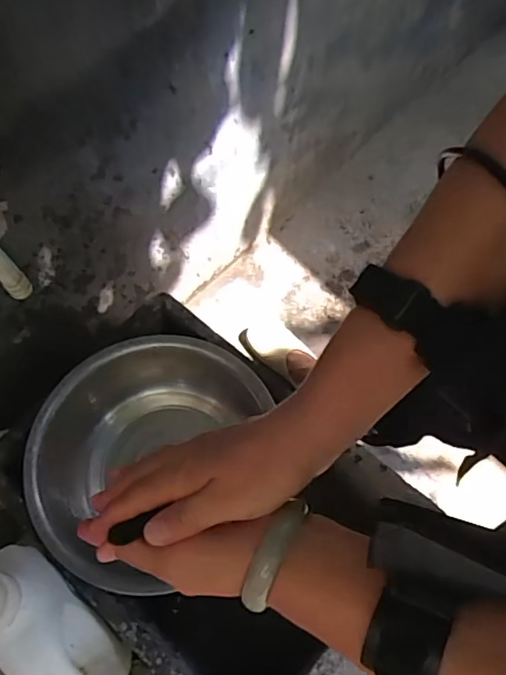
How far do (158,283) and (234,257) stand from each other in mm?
303

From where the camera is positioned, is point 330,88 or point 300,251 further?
point 300,251

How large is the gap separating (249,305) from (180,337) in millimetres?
517

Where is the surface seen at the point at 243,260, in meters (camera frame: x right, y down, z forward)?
(-0.027, -0.208, 1.471)

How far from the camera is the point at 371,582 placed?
0.28 m

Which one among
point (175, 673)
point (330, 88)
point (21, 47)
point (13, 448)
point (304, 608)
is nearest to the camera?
point (304, 608)

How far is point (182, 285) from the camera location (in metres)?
1.33

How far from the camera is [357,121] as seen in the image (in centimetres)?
151.4

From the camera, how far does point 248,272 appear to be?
1.47 meters

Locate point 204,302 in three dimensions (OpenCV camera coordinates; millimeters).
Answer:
(-128, -90, 1404)

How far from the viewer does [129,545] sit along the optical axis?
33.5 centimetres

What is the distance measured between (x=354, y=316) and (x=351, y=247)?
1.27 metres

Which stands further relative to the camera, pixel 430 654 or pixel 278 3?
pixel 278 3

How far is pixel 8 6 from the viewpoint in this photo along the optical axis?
0.61 metres

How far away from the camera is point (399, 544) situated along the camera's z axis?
0.26 m

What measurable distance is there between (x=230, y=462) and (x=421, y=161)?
1617mm

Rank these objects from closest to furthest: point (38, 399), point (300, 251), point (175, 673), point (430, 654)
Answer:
point (430, 654) → point (175, 673) → point (38, 399) → point (300, 251)

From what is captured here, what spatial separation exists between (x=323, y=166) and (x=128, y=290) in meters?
0.70

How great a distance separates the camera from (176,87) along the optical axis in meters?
0.88

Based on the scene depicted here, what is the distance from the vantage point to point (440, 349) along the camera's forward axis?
14.66 inches

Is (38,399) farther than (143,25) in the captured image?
Yes

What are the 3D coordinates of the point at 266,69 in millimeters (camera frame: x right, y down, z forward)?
(25, -509, 1053)

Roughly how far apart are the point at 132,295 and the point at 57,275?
0.25 meters
